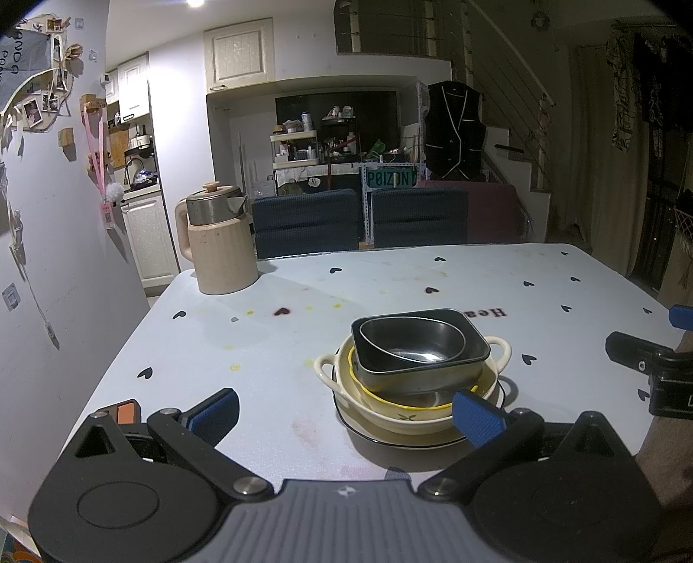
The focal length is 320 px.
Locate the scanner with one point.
No scanner in view.
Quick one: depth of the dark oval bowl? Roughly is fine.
Around 37 cm.
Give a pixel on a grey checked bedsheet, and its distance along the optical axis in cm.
Not in this picture.
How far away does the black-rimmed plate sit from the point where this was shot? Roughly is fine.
Around 30 cm.
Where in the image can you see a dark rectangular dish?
472,347
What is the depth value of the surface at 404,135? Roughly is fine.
Around 220 cm.
